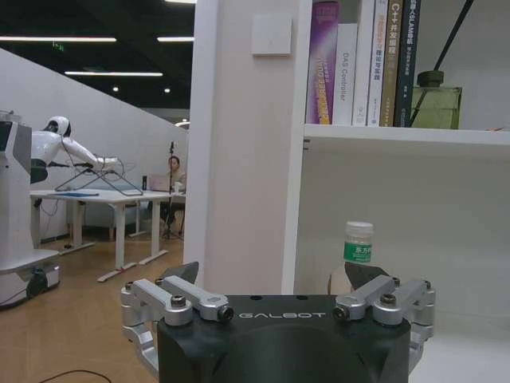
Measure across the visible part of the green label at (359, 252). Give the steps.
Physical span ≈ 3.9 cm
Edge pixels: (344, 251), (370, 254)
Apparent span = sqrt((370 - 344)^2 + (254 - 251)^2) = 26 px
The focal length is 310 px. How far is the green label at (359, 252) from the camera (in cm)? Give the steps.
Distance = focal length * physical span / apparent span = 310 * 3.9 / 26 = 46.5 cm
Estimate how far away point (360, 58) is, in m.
0.49
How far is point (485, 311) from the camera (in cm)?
65.2
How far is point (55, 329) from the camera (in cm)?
194.0
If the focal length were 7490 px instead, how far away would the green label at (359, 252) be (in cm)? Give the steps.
Distance = focal length * physical span / apparent span = 7490 * 3.9 / 26 = 1123.5 cm
